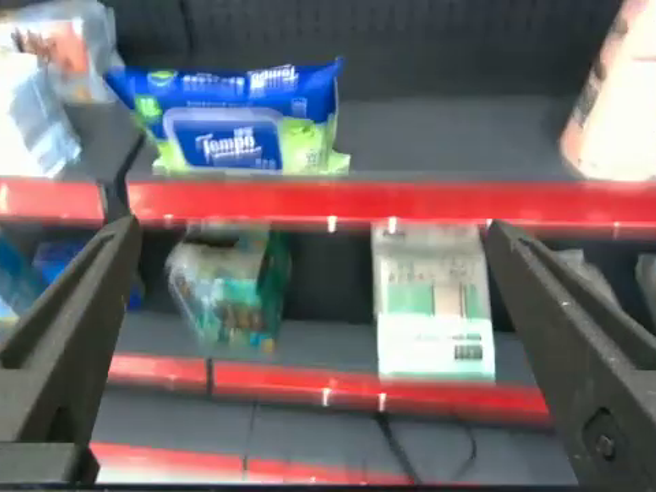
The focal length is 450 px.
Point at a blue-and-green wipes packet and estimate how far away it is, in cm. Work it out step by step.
Pixel: (233, 122)
Edge pixels: (138, 124), (337, 116)
Apparent span = sqrt((337 - 138)^2 + (124 - 116)^2) = 199 px
Physical span: about 18.2 cm
Distance from the camera = focal length * physical span / apparent span = 450 * 18.2 / 199 = 41.2 cm
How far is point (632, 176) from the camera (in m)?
0.39
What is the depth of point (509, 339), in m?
0.75
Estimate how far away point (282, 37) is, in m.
0.62
